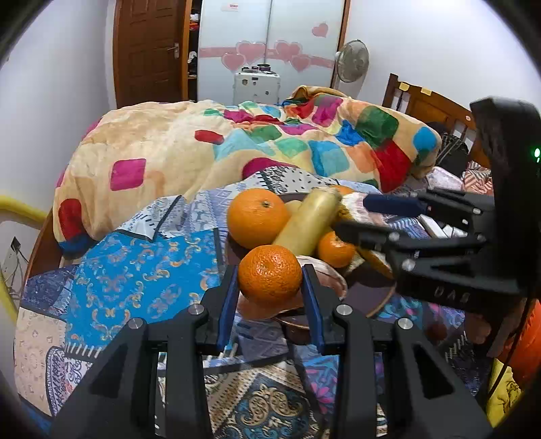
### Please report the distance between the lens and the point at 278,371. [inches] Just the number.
5.5

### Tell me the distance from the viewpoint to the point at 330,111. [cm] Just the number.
75.1

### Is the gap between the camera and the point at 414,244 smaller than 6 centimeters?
No

